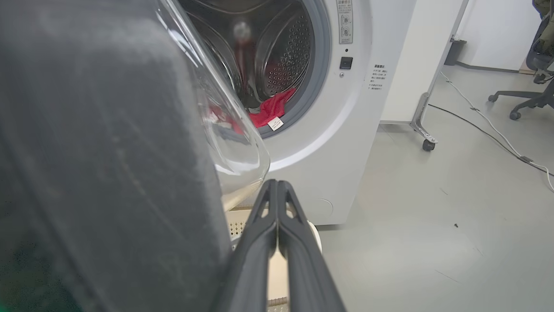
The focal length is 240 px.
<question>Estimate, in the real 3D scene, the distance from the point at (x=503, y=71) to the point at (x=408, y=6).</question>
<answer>Around 11.6 feet</answer>
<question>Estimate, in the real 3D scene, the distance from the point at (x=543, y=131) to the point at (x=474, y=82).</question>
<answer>Around 3.4 feet</answer>
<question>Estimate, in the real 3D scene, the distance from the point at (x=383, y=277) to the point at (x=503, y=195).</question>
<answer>Around 2.3 feet</answer>
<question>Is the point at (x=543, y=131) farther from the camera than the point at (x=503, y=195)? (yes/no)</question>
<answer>Yes</answer>
